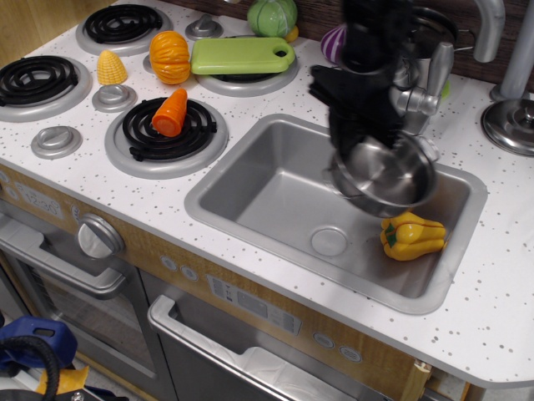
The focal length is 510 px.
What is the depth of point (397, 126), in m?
0.423
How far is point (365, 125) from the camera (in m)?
0.448
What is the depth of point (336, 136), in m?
0.485
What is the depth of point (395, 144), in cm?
44.3
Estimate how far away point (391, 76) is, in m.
0.437
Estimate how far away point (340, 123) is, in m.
0.473
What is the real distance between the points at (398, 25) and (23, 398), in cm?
34.1
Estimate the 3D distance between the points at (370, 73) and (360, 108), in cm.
4.2
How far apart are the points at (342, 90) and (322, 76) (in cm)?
3.0
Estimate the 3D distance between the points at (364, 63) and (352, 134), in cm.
7.7
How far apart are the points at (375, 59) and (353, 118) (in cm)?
6.9
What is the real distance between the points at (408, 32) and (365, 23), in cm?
4.0
